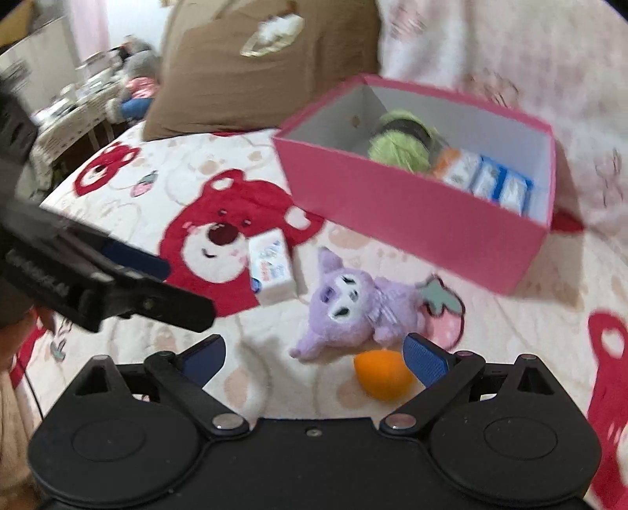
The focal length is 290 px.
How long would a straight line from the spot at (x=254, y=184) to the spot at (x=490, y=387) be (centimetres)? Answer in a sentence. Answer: A straight line from the spot at (x=254, y=184) to the spot at (x=490, y=387) would be 41.2 cm long.
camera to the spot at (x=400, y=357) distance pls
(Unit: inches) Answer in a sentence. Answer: The camera sees the spot at (x=400, y=357) at a depth of 8.4 in.
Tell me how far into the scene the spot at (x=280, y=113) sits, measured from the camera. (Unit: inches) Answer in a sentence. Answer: Looking through the camera, the spot at (x=280, y=113) is about 18.8 in away.
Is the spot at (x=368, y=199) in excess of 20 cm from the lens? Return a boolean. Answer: True
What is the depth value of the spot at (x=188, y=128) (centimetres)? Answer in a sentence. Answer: In this image, the depth of the spot at (x=188, y=128) is roughly 57.7 cm.
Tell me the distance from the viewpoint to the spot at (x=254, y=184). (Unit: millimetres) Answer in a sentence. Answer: The distance from the camera to the spot at (x=254, y=184) is 424 mm.
